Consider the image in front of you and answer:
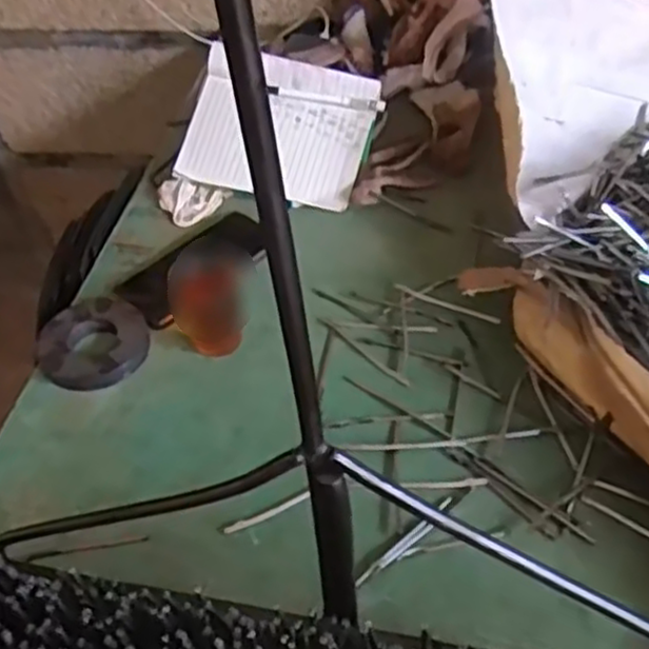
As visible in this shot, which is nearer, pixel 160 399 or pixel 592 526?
pixel 592 526

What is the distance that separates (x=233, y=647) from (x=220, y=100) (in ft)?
2.082

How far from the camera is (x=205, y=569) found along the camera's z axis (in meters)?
0.547

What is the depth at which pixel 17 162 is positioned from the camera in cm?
141.8

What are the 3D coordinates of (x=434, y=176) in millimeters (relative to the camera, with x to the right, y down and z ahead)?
(123, -165, 843)

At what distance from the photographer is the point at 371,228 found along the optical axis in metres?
0.788

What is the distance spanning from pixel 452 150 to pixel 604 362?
1.242ft

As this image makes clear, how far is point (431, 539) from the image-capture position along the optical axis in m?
0.538

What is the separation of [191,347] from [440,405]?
23.5cm

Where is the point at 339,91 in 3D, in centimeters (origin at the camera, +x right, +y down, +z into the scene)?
(1.8, -26.8, 86.6)

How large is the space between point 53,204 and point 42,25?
375mm

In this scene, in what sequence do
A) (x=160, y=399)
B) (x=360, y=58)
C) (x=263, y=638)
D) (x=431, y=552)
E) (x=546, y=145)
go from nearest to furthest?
(x=263, y=638) < (x=431, y=552) < (x=160, y=399) < (x=546, y=145) < (x=360, y=58)

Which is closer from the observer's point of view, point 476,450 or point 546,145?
point 476,450

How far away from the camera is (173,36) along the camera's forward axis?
48.19 inches

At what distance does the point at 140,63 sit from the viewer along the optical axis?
1248 mm

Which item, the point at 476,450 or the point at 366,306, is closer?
the point at 476,450

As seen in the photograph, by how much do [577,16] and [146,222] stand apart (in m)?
0.594

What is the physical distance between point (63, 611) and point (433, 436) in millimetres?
311

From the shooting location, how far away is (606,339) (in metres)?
0.564

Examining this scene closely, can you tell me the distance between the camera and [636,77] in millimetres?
923

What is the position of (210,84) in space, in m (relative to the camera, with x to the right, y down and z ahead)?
(-0.130, -0.272, 0.859)

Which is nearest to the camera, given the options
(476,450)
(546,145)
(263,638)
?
(263,638)

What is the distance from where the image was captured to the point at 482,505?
55.2 centimetres
